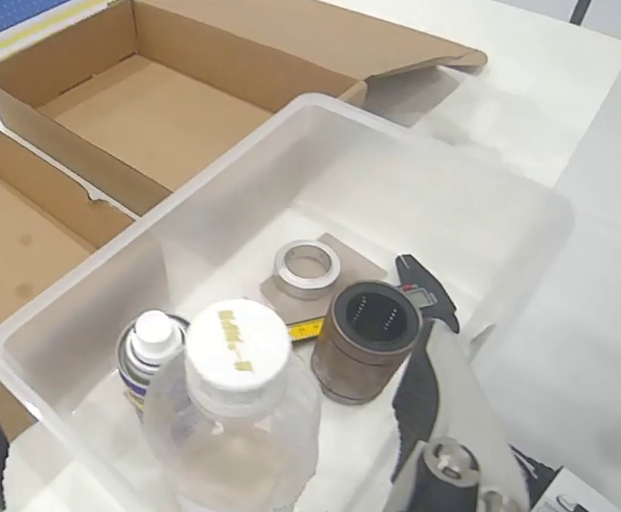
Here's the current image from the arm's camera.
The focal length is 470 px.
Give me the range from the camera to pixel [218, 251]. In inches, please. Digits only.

14.5

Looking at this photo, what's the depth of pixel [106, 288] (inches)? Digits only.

10.3

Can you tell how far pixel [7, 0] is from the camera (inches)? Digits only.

81.5

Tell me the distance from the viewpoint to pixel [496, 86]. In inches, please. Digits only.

23.9

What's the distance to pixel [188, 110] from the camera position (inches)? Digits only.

20.3

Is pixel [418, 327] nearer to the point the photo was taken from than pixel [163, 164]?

yes

